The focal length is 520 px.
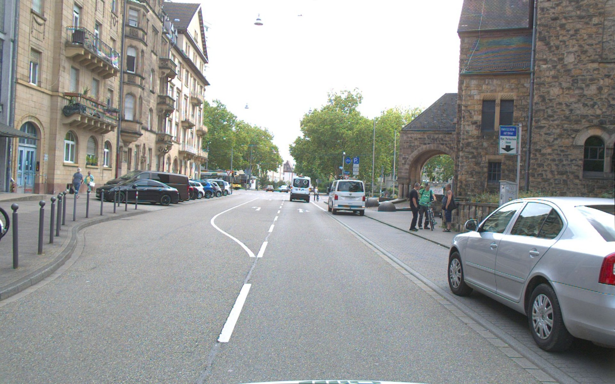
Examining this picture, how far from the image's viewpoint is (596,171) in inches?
828

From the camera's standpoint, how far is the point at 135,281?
7.83 metres

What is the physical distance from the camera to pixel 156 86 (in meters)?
51.1

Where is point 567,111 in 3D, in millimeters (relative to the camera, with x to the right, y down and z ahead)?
(10419, -3013, 21126)

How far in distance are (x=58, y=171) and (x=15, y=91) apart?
5.44 metres

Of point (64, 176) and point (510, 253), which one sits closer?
point (510, 253)

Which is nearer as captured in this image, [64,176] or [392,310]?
[392,310]

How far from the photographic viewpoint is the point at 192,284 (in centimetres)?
770

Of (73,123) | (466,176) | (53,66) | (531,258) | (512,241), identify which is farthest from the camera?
(73,123)

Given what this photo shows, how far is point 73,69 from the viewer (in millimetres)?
31167

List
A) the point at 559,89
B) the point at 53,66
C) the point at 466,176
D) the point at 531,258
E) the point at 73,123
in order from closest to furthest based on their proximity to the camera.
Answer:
the point at 531,258 → the point at 559,89 → the point at 466,176 → the point at 53,66 → the point at 73,123

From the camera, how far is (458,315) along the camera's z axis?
251 inches

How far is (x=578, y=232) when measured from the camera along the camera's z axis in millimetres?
4837

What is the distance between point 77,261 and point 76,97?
2297 cm

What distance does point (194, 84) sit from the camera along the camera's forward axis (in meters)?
71.3

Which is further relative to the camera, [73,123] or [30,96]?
[73,123]

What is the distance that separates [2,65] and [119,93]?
15707mm

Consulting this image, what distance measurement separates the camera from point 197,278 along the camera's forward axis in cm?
823

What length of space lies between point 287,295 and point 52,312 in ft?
9.51

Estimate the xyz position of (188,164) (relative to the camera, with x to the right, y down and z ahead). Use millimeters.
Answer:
(-16483, -3168, 68639)

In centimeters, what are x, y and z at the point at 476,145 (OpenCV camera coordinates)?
(783, -198, 2472)

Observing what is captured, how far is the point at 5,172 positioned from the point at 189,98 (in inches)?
1738

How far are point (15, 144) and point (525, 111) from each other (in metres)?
24.6
